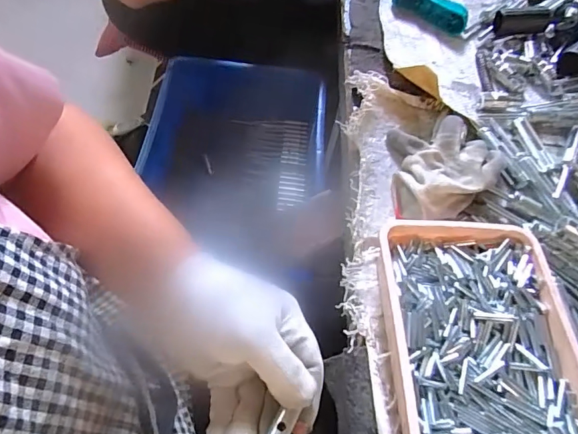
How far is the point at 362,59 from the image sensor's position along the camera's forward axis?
576mm

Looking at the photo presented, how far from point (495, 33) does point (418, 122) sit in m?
0.227

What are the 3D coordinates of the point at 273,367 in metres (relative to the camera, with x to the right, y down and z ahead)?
(-0.010, 0.087, 0.258)

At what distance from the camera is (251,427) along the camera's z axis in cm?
26.2

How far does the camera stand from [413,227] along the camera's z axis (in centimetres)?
39.4

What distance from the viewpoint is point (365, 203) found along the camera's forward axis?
1.443 ft

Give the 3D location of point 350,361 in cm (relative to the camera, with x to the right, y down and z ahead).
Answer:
(5.0, 11.7, 36.6)

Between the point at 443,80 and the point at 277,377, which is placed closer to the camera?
the point at 277,377

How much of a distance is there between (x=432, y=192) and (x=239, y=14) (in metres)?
0.676

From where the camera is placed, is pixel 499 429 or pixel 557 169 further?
pixel 557 169

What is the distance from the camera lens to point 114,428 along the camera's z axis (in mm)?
269

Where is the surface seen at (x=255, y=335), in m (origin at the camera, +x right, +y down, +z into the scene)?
(-0.020, 0.069, 0.259)

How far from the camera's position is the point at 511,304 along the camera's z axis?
14.87 inches

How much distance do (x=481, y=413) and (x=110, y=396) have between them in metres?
0.268

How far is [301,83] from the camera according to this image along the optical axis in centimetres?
81.8

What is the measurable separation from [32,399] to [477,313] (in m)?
0.324

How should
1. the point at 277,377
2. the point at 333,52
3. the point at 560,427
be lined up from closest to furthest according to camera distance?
the point at 277,377, the point at 560,427, the point at 333,52

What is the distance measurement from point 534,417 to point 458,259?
125mm

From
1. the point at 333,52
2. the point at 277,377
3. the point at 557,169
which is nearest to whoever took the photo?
the point at 277,377

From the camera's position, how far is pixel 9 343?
194 millimetres

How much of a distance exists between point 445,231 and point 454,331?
8.6cm

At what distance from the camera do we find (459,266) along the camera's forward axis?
1.277 feet

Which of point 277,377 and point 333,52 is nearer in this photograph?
point 277,377
